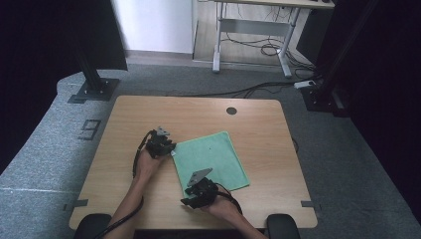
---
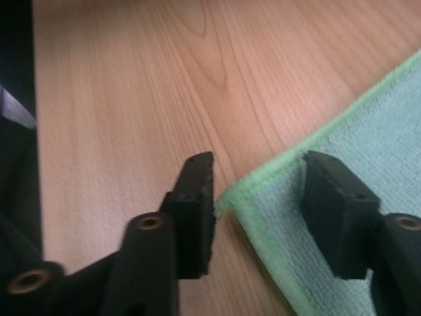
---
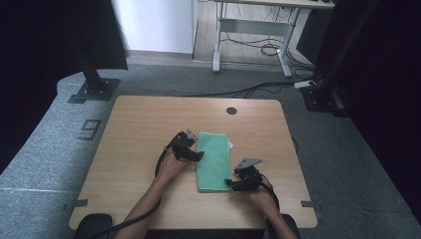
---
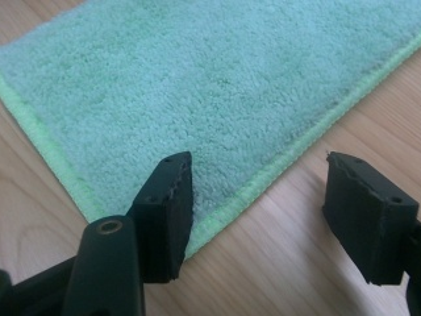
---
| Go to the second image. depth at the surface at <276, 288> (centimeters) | 8.7 |
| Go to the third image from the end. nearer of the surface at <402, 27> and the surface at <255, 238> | surface at <255, 238> |
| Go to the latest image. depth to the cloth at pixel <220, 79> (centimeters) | 12.0 |
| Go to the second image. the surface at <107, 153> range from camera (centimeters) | 14.4 |
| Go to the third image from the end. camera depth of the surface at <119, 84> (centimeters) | 16.2 |
